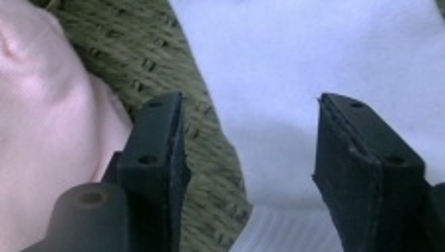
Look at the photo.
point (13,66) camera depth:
0.127 metres
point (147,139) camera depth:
0.083 metres
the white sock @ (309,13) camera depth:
0.149 metres
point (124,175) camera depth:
0.075 metres
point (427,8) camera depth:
0.135 metres
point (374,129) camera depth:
0.082 metres
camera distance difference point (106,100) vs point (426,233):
0.085 metres
